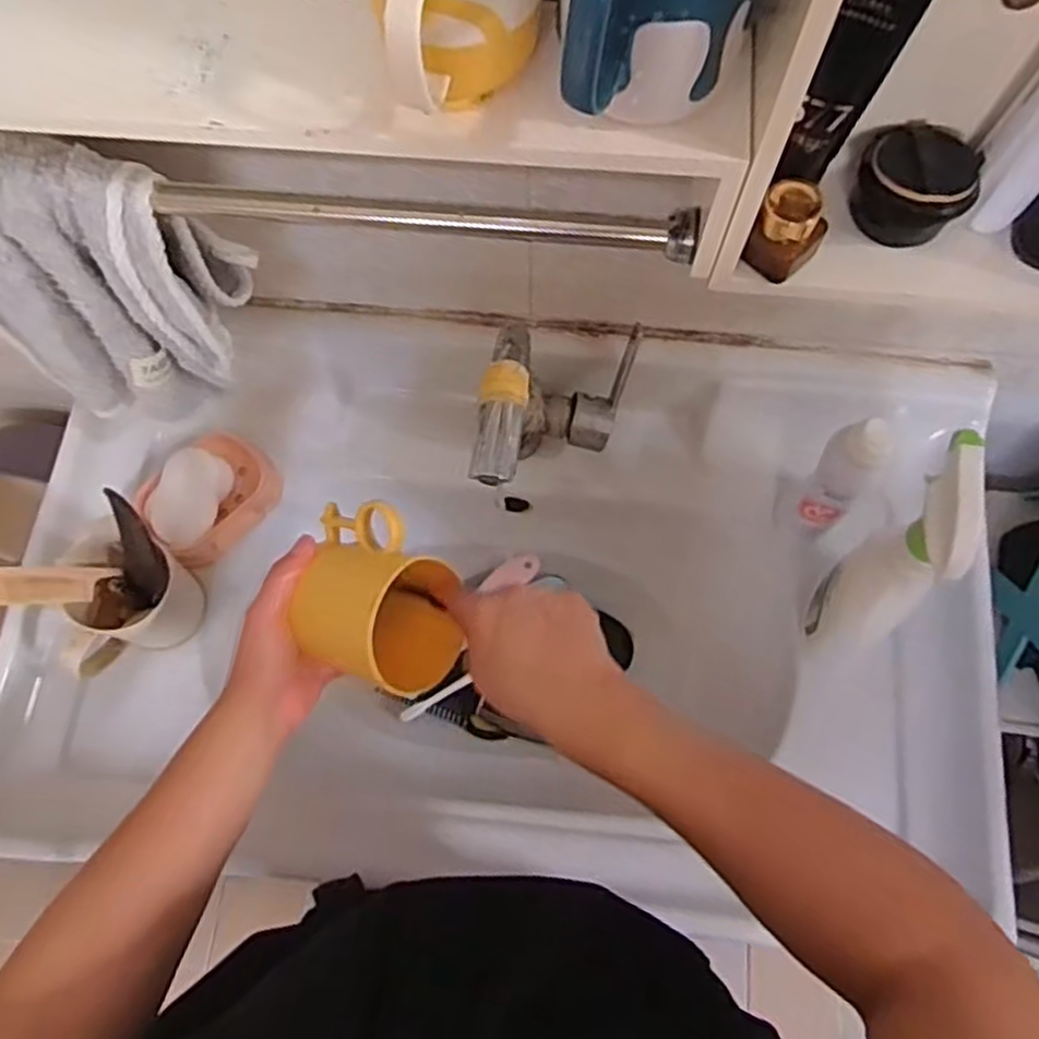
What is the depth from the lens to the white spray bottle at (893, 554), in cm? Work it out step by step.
Opposite edges: (984, 448), (806, 644)
Real span across the line of sight ≈ 19.1 cm
Span in pixels = √((984 − 806)² + (644 − 448)²) = 265 px
Focal length ≈ 770 px
Depth = focal length × real span / span in pixels = 770 × 19.1 / 265 = 55.5 cm
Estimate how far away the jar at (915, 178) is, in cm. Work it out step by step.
Opposite edges: (849, 194), (979, 193)
Real span across the line of sight ≈ 7.3 cm
Span in pixels = √((979 − 849)² + (194 − 193)²) = 130 px
Depth = focal length × real span / span in pixels = 770 × 7.3 / 130 = 43.2 cm
